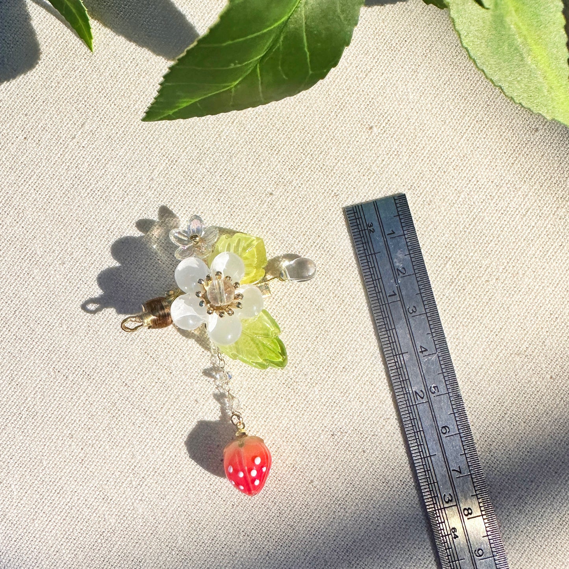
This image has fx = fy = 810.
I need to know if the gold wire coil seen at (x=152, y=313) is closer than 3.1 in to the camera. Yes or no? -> No
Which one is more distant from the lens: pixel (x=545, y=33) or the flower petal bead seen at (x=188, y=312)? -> The flower petal bead seen at (x=188, y=312)
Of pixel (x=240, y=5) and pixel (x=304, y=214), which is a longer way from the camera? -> Pixel (x=304, y=214)
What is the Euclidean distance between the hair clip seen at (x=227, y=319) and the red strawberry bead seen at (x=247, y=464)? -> 1.4 in
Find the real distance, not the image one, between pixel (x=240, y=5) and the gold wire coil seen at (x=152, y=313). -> 3.6 in
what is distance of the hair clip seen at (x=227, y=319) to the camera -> 7.5 in
